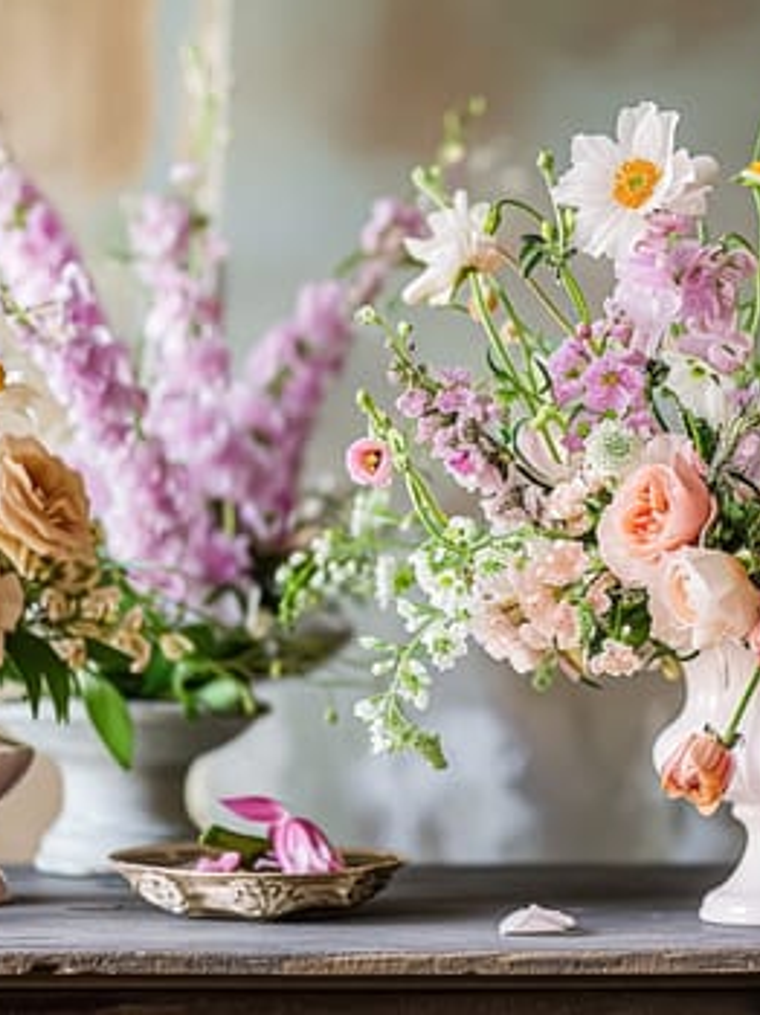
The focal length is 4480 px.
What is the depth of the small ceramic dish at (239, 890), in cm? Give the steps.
Edge pixels: (110, 859), (399, 870)
True span ≈ 16.9 cm
Apparent span = √((399 − 110)² + (870 − 859)²) = 289 px
Depth = focal length × true span ÷ apparent span = 4480 × 16.9 ÷ 289 = 262.0 cm
